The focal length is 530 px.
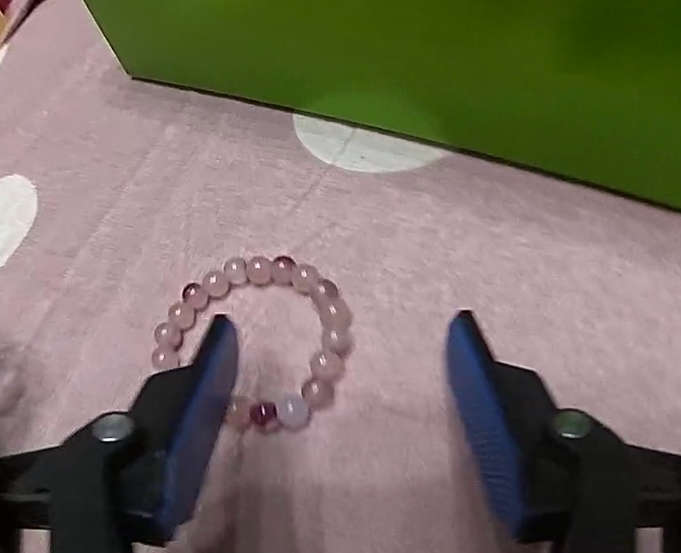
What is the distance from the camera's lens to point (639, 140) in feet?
0.394

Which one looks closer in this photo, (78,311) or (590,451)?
(590,451)

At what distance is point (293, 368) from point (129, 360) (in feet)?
0.176

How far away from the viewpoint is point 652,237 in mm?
134

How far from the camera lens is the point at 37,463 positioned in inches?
3.03

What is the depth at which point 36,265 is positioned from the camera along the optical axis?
0.183 metres

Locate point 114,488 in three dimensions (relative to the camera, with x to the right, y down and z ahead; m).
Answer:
(-0.034, 0.034, 0.071)

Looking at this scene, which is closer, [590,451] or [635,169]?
[590,451]

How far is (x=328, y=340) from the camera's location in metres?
0.138

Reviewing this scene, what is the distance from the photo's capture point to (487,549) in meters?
0.108

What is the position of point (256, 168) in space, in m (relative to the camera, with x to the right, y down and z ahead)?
(-0.030, -0.038, 0.182)

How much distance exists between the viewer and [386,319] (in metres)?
0.143

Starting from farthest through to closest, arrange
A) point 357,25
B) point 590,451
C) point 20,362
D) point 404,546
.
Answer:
point 20,362
point 357,25
point 404,546
point 590,451

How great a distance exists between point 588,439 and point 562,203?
0.090 metres

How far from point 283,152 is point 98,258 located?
7.8cm

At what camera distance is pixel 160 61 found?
20.4 centimetres

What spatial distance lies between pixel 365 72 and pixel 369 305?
0.230 ft

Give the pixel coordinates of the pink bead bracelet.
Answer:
[258,346]

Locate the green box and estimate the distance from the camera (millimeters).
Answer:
[522, 48], 115 millimeters
